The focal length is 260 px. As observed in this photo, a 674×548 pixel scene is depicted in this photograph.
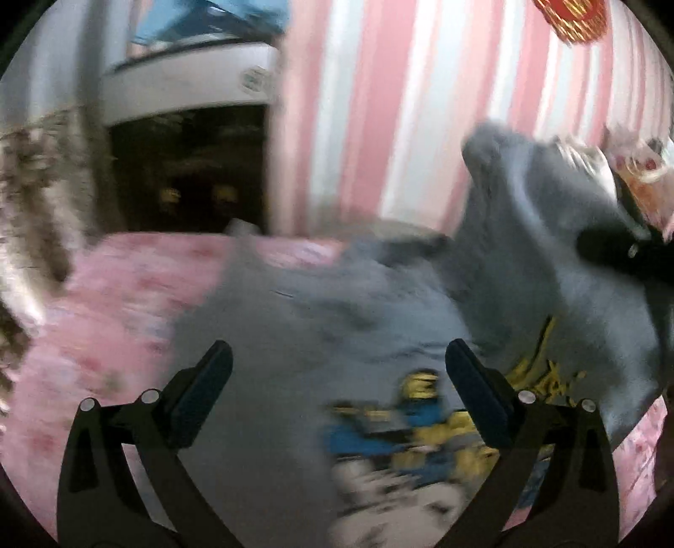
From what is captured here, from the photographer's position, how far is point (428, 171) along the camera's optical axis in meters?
0.76

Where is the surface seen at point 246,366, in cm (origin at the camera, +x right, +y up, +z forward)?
(-7.4, -7.8, 19.2)

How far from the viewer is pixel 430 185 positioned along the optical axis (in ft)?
2.60

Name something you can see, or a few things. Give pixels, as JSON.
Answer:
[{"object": "pink floral bed", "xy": [105, 304]}]

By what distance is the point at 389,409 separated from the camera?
0.18 m

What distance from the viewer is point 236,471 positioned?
0.13m

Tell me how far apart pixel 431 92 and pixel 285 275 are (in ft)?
2.26

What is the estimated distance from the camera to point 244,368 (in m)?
0.19

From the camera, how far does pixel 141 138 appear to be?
33.0cm

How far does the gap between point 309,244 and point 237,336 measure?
6.43 inches

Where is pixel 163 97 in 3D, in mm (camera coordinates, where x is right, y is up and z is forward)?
(-293, 293, 292)

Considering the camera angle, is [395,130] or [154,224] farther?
[395,130]

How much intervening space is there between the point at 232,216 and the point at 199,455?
468 millimetres

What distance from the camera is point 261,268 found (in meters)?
0.29

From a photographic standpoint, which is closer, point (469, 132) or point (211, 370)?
point (211, 370)

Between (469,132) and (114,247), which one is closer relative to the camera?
(114,247)

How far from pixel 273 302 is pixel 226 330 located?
0.183ft

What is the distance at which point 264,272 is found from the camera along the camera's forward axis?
28.3 cm
